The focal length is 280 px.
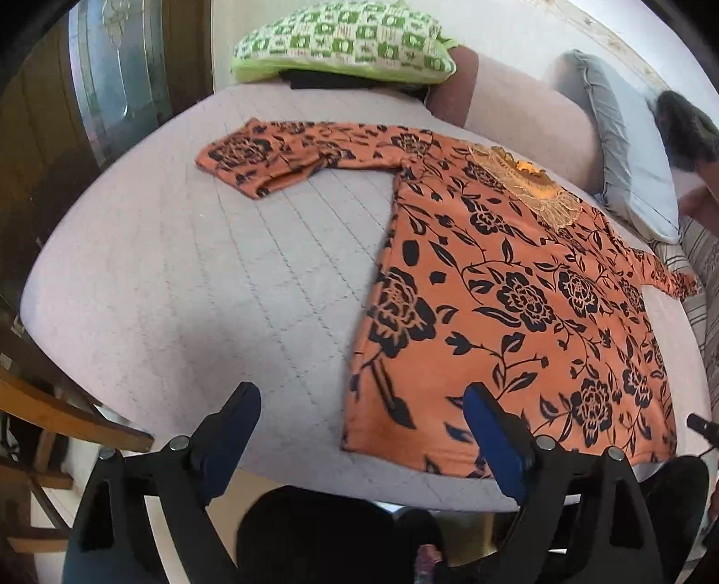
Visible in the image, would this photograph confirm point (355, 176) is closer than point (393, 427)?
No

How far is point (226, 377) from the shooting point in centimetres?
17.1

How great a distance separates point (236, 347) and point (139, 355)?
8.8cm

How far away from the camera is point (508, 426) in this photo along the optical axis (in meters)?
0.074

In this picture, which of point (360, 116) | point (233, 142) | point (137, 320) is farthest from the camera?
point (360, 116)

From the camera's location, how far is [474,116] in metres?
0.550

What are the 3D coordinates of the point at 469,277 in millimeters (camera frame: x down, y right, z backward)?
(-14, 100, -242)

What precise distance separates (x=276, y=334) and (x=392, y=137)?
0.357 m

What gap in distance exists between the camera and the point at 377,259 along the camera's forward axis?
24.7cm

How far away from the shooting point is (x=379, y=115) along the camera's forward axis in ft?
1.558

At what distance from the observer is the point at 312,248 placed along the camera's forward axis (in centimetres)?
24.3

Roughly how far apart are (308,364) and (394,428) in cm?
7.2

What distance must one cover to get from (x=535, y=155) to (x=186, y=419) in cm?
83.8

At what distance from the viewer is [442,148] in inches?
16.05

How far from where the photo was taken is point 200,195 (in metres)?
0.269

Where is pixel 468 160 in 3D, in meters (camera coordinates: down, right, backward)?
(-0.222, 0.180, -0.407)

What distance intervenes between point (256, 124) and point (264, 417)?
0.394 metres

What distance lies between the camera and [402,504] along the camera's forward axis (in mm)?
153

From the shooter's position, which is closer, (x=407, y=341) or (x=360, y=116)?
(x=407, y=341)

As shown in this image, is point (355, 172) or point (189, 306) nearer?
point (189, 306)

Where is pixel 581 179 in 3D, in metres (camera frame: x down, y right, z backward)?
(-0.324, 0.612, -0.548)

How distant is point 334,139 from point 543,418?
16.59 inches

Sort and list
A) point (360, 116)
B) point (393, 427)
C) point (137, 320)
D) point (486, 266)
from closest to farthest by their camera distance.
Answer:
1. point (393, 427)
2. point (137, 320)
3. point (486, 266)
4. point (360, 116)
